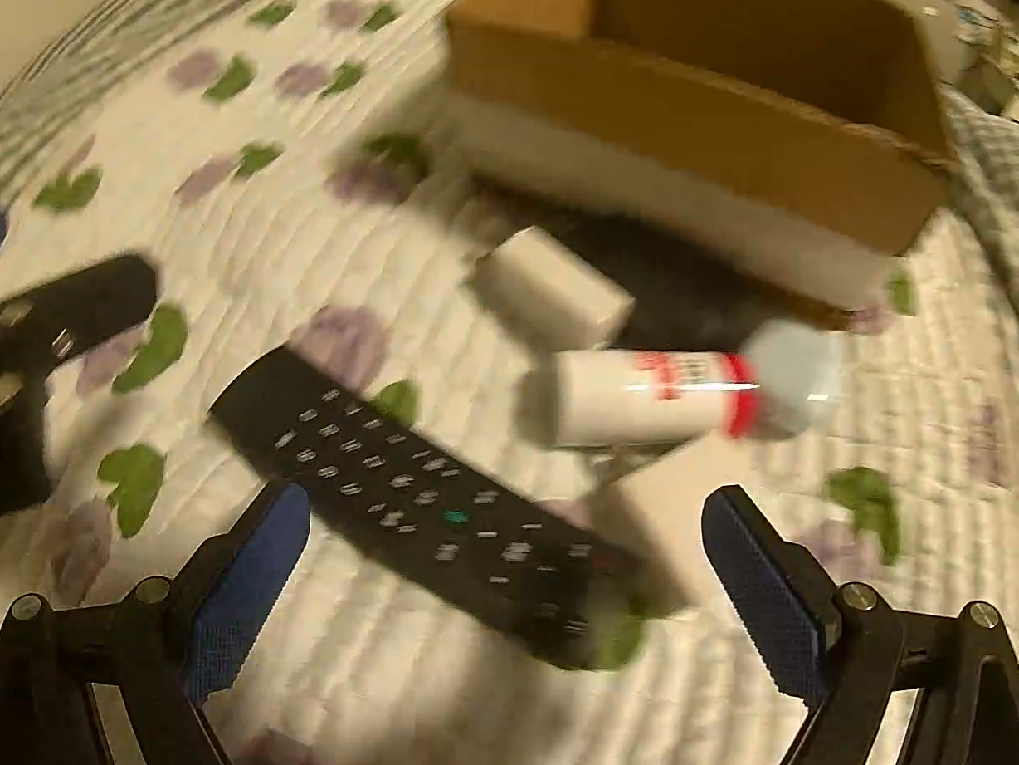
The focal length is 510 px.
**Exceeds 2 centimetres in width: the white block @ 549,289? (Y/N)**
Y

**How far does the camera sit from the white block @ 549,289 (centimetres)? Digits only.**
19.3

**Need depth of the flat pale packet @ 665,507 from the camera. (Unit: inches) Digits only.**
6.1

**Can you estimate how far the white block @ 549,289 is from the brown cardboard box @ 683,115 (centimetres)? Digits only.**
8.2

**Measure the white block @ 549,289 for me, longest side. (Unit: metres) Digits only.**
0.059

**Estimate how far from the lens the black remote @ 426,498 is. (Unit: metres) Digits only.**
0.146

